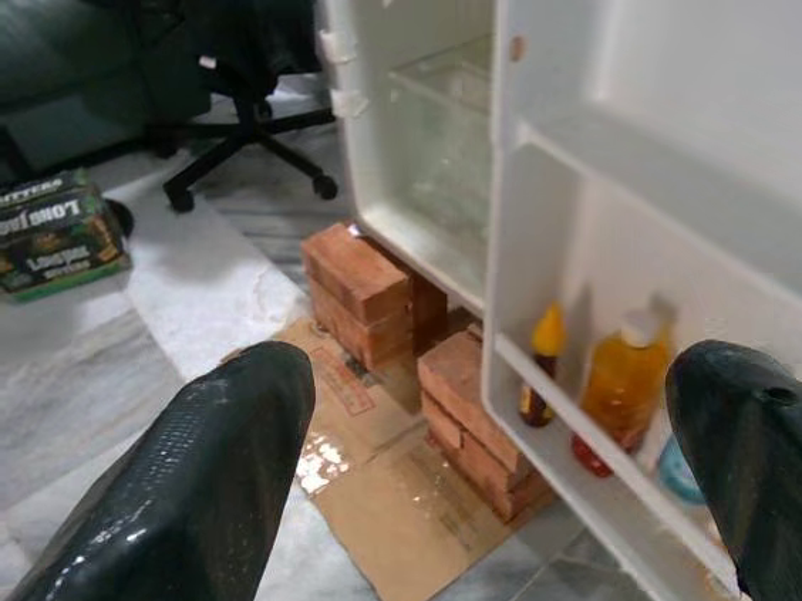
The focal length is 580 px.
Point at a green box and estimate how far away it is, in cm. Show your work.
Location: (56, 232)
Edge pixels: (36, 182), (70, 288)
Apparent size = √((70 - 36)² + (288 - 182)²) = 111 px
Actual size ≈ 24.1 cm
Depth = focal length × actual size / apparent size = 580 × 24.1 / 111 = 125.9 cm
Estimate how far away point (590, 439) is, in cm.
49.6
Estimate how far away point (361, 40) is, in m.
0.78
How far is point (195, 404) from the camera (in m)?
0.07
